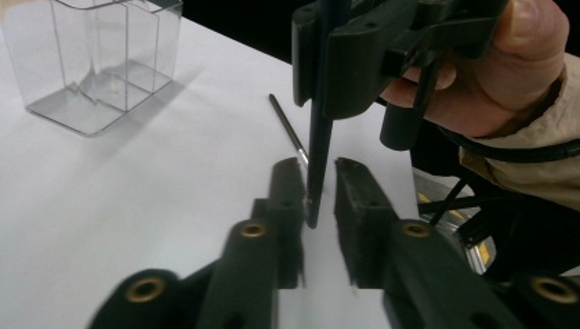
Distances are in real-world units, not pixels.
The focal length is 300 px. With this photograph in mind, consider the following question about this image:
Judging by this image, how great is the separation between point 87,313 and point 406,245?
0.17m

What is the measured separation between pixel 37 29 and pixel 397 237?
24.4 centimetres

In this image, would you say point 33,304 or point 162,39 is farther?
point 162,39

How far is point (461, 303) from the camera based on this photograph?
5.0 centimetres

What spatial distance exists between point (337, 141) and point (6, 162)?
29.8 cm

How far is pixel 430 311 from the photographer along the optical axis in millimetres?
51

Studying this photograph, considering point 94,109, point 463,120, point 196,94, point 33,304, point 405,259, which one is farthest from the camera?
point 196,94

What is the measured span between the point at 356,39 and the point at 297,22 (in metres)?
0.02

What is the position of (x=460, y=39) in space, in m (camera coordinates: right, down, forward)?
(0.055, -0.040, 0.096)

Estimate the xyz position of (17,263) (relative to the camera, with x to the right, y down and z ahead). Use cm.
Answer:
(-14.7, 5.3, 16.0)

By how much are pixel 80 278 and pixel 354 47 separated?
0.614ft

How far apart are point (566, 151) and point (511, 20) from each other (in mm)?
133

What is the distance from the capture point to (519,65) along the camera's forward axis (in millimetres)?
152

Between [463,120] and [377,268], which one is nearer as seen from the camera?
[377,268]

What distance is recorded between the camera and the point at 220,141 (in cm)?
28.8

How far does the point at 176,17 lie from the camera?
27.3 centimetres

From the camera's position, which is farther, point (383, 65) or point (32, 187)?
point (32, 187)

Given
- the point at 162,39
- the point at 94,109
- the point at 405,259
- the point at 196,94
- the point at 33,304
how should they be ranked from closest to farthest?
1. the point at 405,259
2. the point at 33,304
3. the point at 94,109
4. the point at 162,39
5. the point at 196,94

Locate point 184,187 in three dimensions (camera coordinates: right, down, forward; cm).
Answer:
(-8.3, 1.8, 23.5)

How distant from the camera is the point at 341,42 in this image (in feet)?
0.22

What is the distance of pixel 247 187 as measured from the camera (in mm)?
259

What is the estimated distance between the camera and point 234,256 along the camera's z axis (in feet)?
0.20

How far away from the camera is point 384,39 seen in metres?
0.07
